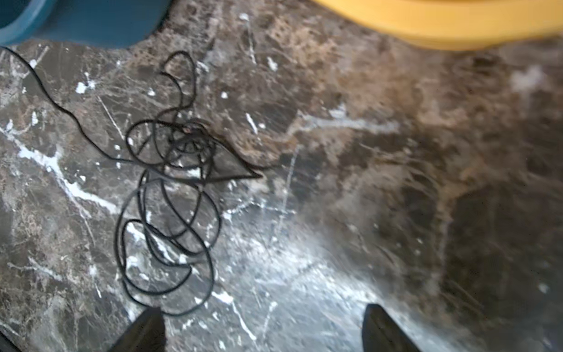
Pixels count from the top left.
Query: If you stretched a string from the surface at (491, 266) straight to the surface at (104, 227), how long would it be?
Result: Roughly 8.2 in
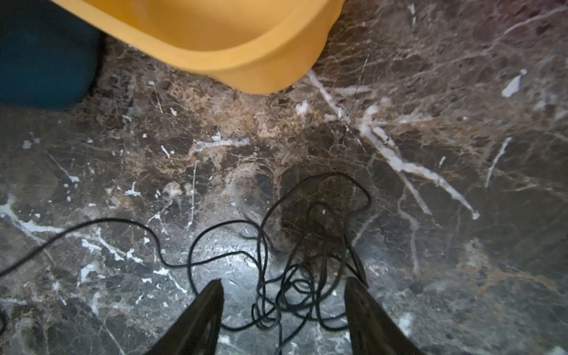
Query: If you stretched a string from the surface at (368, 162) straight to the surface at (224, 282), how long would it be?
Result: Roughly 4.9 in
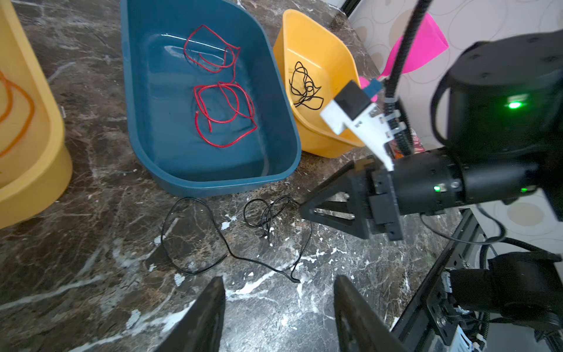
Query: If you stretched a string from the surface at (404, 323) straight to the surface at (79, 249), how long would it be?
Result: Roughly 15.9 in
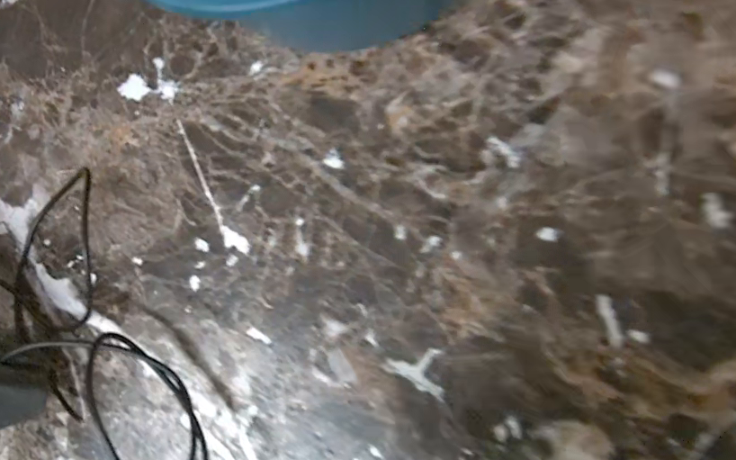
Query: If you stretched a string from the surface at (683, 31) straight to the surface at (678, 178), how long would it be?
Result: Roughly 1.1 in
